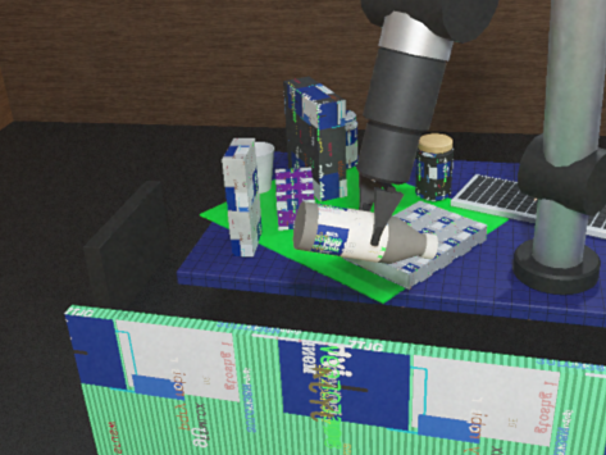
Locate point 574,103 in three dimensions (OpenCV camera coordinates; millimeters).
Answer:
(379, -173, 1093)

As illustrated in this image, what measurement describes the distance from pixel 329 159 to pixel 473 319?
136.9 cm

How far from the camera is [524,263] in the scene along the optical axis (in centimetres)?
125.0

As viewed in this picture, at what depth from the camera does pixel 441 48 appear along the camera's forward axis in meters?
0.809

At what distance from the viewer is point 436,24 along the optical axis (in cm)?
78.0

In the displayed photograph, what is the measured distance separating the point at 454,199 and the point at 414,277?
0.981ft

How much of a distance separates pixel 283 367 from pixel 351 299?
34.5 cm

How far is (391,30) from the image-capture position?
31.94 inches

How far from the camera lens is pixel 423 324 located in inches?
105.19

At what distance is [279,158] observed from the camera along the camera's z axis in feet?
5.759

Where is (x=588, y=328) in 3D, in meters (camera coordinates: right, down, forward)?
(0.954, 0.339, 2.615)

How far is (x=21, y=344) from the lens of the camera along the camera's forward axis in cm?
267.1

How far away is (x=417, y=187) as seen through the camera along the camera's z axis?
1.531 m

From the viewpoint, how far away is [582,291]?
122.6cm

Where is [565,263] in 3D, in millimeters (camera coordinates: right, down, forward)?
(412, 57, 1228)

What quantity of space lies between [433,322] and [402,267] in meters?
1.474
